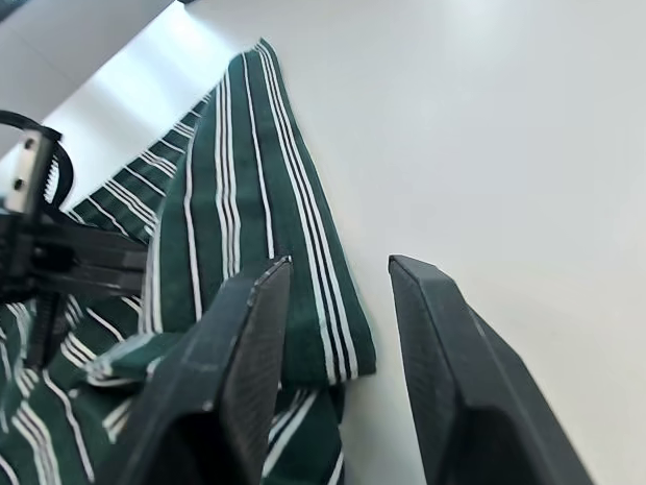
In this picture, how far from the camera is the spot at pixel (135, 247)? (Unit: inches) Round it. 7 in
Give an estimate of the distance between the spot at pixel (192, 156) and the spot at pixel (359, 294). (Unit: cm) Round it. 16 cm
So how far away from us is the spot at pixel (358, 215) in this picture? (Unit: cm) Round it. 15 cm
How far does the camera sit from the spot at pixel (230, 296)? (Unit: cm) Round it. 7 cm
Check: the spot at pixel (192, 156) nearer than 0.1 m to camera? no
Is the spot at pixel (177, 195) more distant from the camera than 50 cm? no
